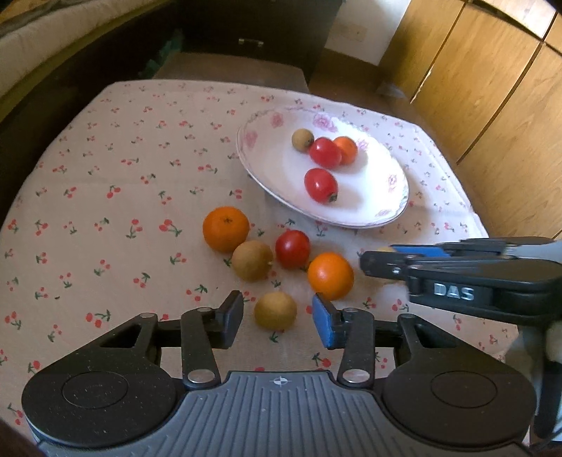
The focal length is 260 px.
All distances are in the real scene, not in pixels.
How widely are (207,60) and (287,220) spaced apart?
399 mm

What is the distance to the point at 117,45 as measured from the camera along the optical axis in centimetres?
32.7

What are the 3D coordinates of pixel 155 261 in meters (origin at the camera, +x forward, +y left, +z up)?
(0.177, 0.092, -0.017)

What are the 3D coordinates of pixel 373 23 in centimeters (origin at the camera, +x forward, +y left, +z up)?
(97.0, -48.8, 112.9)

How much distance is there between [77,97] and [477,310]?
19.14 inches

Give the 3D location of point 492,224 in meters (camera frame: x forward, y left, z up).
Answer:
(0.608, -0.642, 0.041)

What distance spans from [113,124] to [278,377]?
1.059ft

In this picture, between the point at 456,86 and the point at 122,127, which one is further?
the point at 456,86

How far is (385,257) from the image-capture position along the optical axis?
6.80 inches

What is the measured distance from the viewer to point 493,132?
0.57 m

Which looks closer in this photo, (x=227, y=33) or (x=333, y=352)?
(x=333, y=352)

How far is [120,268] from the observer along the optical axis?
16.5cm

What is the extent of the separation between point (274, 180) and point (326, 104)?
0.730 ft

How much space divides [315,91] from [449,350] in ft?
3.71

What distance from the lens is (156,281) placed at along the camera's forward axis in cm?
17.0

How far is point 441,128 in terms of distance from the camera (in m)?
0.81

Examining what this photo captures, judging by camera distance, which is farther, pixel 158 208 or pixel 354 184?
pixel 354 184

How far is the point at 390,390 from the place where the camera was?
5.2 cm

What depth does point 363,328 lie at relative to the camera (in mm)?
87

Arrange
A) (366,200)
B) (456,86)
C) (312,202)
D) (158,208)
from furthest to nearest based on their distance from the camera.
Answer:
(456,86) > (366,200) > (312,202) > (158,208)

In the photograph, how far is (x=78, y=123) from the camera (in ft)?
0.76

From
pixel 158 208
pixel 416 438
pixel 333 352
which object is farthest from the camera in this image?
pixel 158 208

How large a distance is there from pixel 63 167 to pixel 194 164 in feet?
0.47
